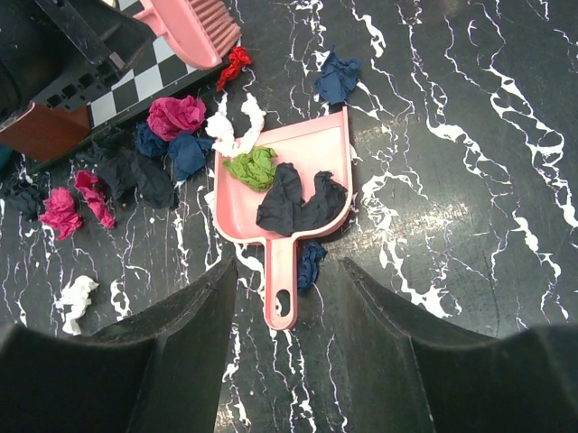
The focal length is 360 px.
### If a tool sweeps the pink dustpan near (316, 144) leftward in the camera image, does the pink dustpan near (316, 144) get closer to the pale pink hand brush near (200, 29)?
Yes

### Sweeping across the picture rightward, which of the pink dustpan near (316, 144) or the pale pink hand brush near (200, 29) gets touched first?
The pale pink hand brush

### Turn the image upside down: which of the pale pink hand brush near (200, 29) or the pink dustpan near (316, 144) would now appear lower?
The pale pink hand brush

